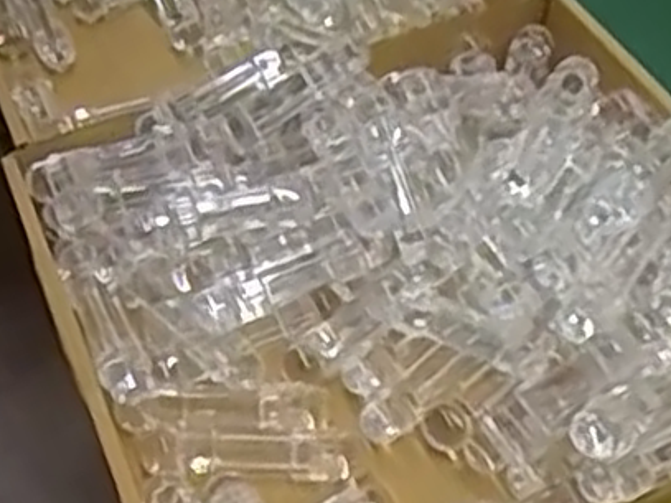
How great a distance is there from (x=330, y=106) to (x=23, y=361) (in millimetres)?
532

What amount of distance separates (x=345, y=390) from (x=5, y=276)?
0.501m

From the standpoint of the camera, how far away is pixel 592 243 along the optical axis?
486 mm

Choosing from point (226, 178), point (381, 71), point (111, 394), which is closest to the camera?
point (111, 394)

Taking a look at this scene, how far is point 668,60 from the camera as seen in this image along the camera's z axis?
33.28 inches

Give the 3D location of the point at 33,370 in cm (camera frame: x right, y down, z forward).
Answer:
(-27.5, 10.8, 97.4)

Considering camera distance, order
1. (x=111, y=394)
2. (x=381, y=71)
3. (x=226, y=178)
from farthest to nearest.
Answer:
(x=381, y=71) > (x=226, y=178) > (x=111, y=394)

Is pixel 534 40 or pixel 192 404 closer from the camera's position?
pixel 192 404

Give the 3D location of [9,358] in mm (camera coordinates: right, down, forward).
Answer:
(-294, 97, 962)

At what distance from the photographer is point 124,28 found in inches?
26.89

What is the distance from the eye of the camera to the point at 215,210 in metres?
0.506

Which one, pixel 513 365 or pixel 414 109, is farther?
pixel 414 109

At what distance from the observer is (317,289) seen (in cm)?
50.8

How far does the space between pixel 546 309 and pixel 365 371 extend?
0.281 ft

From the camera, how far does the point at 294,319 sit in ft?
1.661

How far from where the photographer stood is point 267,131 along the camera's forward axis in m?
0.551

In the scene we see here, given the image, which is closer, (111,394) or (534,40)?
(111,394)

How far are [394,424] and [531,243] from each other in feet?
0.332

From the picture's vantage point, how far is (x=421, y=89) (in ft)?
1.790

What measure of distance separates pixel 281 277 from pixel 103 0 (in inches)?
10.88

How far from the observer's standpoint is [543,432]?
444 millimetres

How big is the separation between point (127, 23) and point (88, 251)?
0.785 feet

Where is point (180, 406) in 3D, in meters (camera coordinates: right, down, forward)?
(-0.070, 0.070, 0.486)
